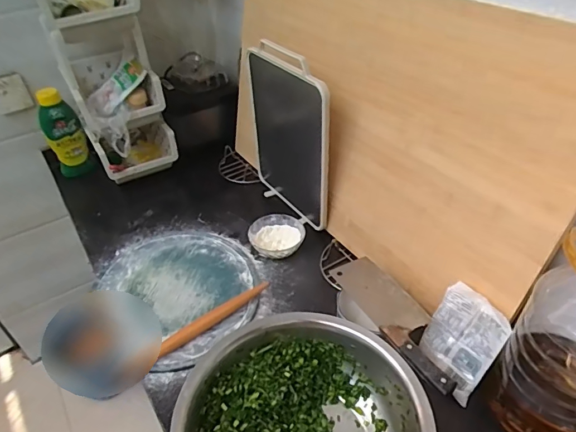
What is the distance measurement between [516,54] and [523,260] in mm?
282

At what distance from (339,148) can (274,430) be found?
0.555 metres

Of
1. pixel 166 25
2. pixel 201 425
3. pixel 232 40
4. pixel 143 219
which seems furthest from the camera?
pixel 232 40

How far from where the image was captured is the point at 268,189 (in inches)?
45.97

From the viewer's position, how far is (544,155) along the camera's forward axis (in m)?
0.571

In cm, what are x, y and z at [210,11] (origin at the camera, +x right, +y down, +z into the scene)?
(-22.2, -58.1, 124.8)

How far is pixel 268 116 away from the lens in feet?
3.550

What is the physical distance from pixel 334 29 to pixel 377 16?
10.8 cm

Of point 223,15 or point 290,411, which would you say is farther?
point 223,15

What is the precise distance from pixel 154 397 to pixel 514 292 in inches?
23.59

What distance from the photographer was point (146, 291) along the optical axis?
88.7 cm

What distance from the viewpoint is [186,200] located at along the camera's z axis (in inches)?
52.26

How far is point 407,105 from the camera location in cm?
73.2

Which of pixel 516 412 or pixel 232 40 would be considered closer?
pixel 516 412

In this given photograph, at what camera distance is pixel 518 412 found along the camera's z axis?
0.620 metres

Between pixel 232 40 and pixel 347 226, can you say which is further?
pixel 232 40

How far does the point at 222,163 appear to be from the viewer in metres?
1.253

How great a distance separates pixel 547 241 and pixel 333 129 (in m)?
0.463

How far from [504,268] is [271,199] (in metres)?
0.643

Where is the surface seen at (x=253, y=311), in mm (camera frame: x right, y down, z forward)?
(-68, 190, 835)

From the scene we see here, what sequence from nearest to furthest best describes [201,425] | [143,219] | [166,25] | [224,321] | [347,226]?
[201,425] → [224,321] → [347,226] → [143,219] → [166,25]

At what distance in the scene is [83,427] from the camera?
1.447 metres

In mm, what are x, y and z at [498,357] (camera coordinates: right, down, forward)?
(318, 214, 636)
